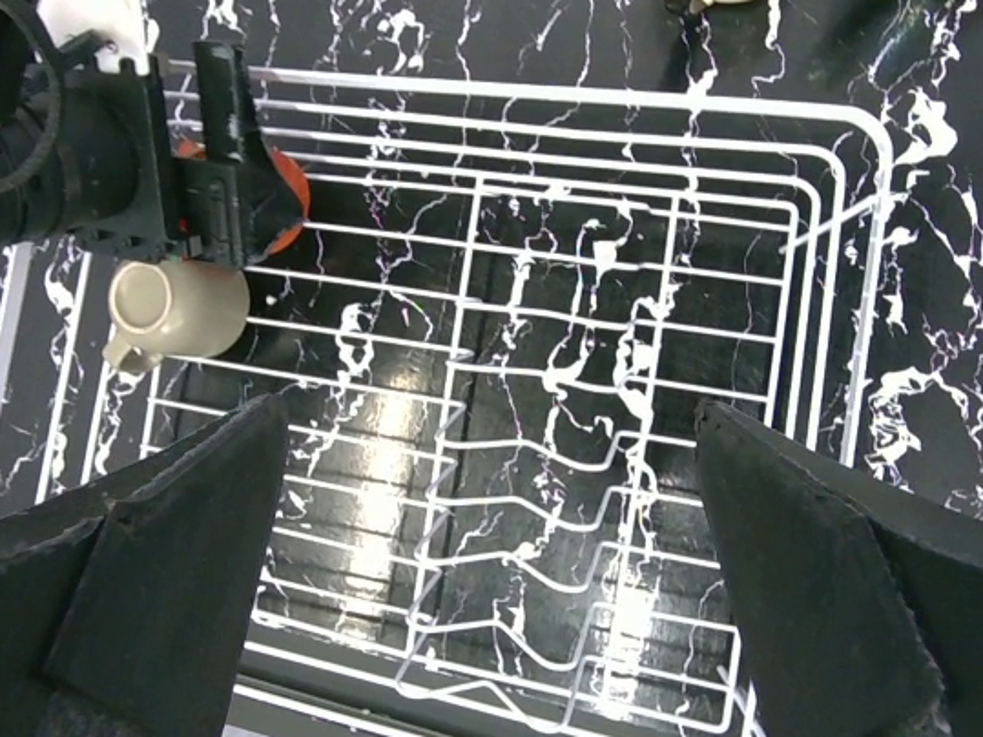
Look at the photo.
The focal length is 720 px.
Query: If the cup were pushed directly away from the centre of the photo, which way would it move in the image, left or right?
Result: left
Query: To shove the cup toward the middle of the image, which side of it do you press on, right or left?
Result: left
